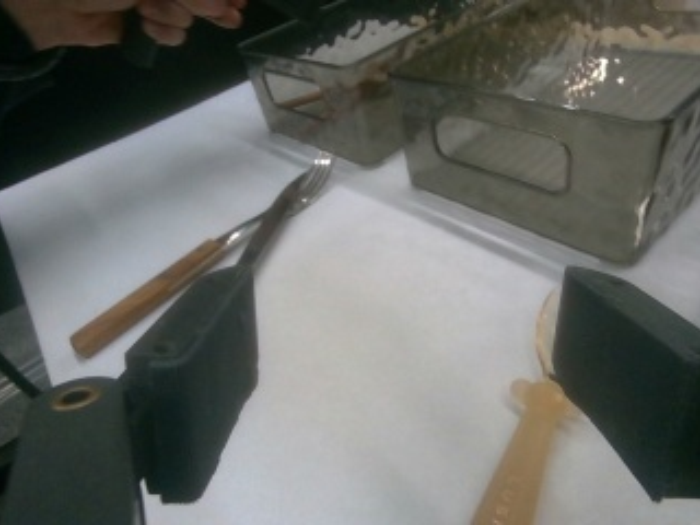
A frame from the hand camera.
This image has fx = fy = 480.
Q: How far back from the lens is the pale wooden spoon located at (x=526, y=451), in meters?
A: 0.164m
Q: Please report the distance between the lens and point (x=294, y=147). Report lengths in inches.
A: 15.9in
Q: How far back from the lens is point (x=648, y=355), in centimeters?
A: 7.3cm
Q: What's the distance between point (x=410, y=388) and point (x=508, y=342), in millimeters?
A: 49mm
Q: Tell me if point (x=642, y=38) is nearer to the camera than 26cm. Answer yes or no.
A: no
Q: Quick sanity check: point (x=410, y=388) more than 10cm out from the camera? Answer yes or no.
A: yes
